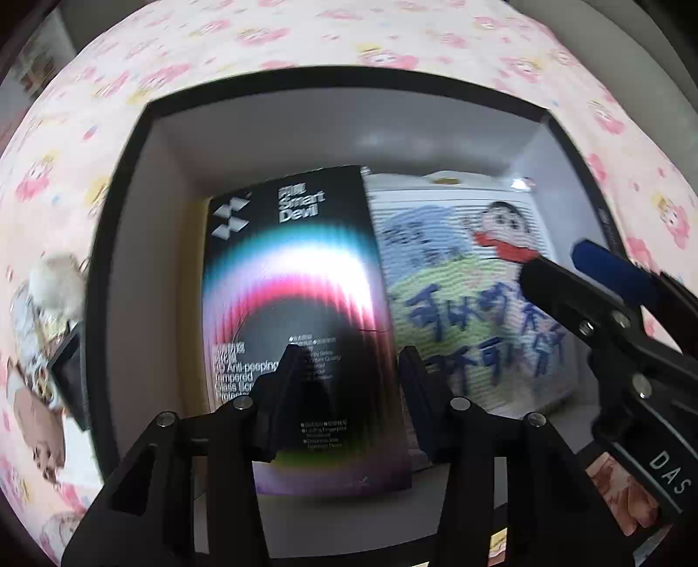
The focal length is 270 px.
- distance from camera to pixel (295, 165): 0.170 m.
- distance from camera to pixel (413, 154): 0.176 m.
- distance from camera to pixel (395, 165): 0.186 m.
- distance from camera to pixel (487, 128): 0.152 m.
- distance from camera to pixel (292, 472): 0.108 m.
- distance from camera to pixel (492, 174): 0.204 m.
